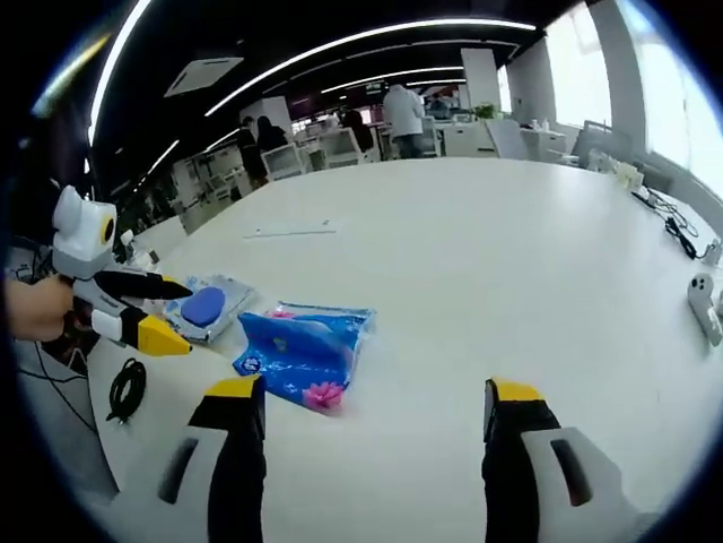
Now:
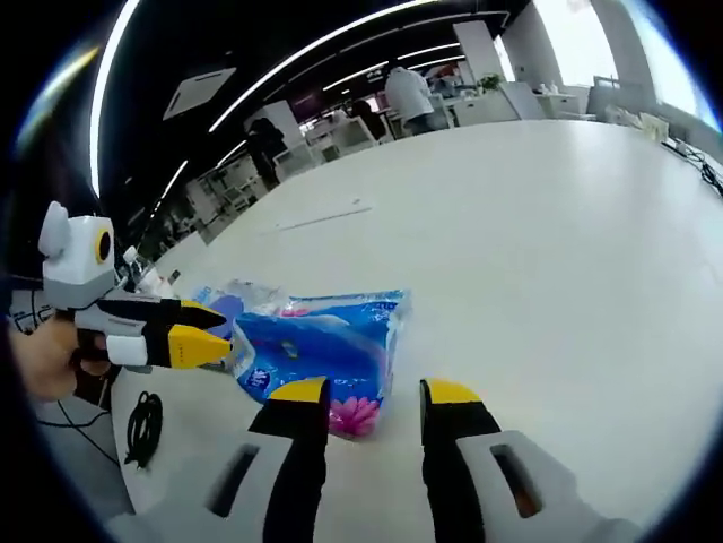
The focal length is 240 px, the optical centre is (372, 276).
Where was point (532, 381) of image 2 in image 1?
[418, 374]
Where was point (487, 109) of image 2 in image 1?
[475, 137]
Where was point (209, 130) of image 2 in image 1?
[205, 114]
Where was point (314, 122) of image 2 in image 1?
[307, 123]
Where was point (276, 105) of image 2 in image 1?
[274, 100]
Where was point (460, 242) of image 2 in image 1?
[395, 272]
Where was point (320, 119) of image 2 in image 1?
[313, 121]
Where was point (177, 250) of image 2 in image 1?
[156, 231]
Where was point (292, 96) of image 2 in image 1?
[290, 96]
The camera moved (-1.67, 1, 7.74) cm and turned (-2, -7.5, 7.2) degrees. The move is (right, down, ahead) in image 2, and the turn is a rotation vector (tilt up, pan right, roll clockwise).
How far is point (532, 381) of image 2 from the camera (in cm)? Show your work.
In image 1: (418, 374)
Lens distortion: too large to triangulate
Depth ≈ 9.8 cm
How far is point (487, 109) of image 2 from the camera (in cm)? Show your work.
In image 1: (475, 137)
Lens distortion: too large to triangulate
Depth ≈ 195.7 cm
